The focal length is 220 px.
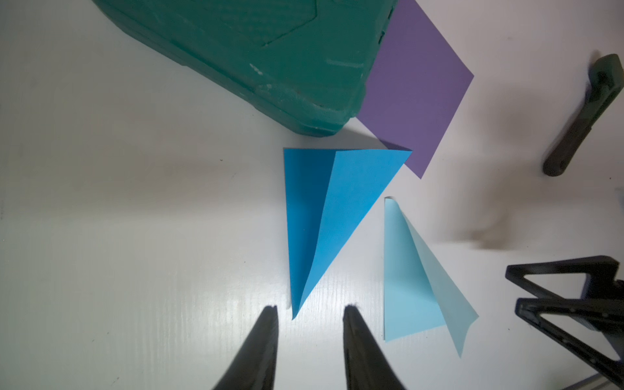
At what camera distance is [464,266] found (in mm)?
274

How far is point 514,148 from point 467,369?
0.280m

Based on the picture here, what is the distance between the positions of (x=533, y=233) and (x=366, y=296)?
0.923 ft

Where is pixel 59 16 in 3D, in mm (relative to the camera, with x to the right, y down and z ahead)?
(-168, -112, 144)

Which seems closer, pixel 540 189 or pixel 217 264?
pixel 217 264

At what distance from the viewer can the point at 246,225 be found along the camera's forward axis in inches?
7.33

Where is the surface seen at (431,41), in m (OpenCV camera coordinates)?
(0.136, -0.164, 0.248)

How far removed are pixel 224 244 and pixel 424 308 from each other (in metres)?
0.233

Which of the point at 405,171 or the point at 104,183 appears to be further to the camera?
the point at 405,171

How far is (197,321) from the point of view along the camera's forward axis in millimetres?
176

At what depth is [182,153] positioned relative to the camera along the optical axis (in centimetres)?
16.9

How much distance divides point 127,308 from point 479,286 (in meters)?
0.375

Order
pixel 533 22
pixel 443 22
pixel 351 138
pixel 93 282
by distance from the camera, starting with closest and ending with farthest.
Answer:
pixel 93 282 < pixel 351 138 < pixel 443 22 < pixel 533 22

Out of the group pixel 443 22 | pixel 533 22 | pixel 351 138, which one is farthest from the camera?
pixel 533 22

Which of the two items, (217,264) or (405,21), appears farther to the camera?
(405,21)

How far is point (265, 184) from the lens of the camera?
190mm

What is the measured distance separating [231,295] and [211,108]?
0.145 metres

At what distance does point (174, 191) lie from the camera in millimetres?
168

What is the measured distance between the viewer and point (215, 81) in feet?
0.549

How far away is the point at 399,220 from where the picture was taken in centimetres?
24.0

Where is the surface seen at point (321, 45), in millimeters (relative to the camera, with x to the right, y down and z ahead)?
(7, -96, 150)

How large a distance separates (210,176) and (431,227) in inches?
9.44

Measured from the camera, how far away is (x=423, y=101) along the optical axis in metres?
0.246
